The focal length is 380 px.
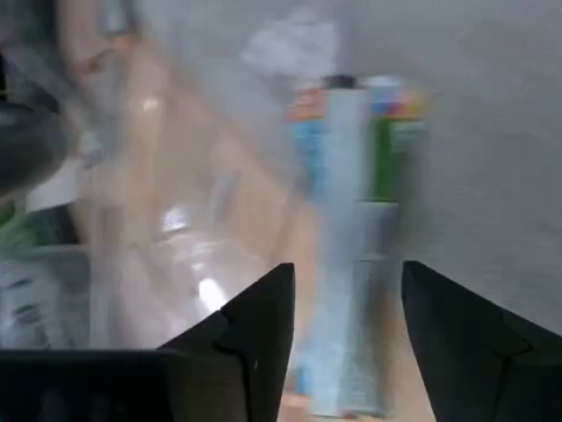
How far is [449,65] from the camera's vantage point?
4.90 inches

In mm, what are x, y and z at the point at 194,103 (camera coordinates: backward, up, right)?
(-277, 76, -60)

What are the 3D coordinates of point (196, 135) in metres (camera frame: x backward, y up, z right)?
(-0.281, 0.054, -0.060)

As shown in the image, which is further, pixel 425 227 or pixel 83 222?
pixel 83 222

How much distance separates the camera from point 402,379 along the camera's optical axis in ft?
0.486

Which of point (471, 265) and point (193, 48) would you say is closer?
point (471, 265)

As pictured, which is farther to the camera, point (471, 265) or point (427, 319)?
point (471, 265)

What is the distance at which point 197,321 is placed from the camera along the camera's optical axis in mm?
318

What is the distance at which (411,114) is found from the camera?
0.438 feet

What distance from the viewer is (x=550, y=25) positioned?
0.099 metres

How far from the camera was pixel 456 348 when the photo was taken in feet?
0.229

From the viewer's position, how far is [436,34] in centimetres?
12.6

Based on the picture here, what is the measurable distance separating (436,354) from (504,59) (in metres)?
0.091

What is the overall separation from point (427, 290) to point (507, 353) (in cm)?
2.8

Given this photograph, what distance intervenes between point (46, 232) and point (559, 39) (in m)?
0.556

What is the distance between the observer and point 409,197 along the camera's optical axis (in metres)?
0.142

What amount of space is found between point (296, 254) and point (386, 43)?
0.363 ft
